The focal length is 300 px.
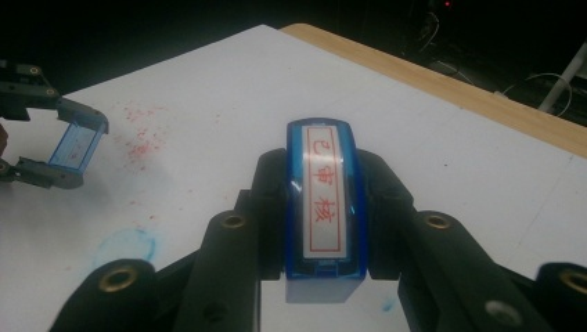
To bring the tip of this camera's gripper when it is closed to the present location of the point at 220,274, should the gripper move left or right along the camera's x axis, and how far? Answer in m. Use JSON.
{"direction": "left", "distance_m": 0.022}

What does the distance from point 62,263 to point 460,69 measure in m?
1.932

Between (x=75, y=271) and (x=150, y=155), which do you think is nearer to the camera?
(x=75, y=271)

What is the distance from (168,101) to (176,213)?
0.191 metres

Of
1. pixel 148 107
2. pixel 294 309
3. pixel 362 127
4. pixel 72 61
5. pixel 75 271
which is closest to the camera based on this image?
pixel 294 309

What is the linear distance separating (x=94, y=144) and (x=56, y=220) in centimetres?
8.6

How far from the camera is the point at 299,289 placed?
0.282 ft

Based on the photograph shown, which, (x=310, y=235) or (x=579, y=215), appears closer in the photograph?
(x=310, y=235)

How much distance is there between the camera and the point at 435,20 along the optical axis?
1608mm

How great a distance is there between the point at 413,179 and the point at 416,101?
13.9cm

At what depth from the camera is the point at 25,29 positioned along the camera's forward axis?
1.798ft

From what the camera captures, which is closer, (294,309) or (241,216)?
(241,216)

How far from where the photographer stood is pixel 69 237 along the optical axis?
10.09 inches

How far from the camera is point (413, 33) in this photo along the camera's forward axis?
1.665 metres

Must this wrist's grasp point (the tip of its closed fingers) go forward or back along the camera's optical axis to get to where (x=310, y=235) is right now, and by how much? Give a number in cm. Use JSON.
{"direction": "back", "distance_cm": 3.1}

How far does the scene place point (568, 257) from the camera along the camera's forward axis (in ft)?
0.763

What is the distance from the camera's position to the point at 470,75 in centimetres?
164.4

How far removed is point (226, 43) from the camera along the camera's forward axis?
0.520m

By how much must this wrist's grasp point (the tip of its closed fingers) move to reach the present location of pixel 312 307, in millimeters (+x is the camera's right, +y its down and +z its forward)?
(5, 93, 98)

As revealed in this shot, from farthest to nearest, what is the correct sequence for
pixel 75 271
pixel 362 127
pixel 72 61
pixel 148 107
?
pixel 72 61 → pixel 148 107 → pixel 362 127 → pixel 75 271

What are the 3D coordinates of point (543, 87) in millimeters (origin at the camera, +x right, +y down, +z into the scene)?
(1142, -357, 1361)

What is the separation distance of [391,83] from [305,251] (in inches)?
15.24

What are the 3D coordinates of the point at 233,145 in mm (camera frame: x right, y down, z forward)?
(-66, -22, 333)

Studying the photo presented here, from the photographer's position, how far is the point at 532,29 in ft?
4.325

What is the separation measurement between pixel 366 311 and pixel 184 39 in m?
0.806

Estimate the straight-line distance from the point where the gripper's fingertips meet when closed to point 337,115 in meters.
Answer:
0.269

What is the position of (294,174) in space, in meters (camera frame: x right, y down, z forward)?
(0.000, 0.003, 0.089)
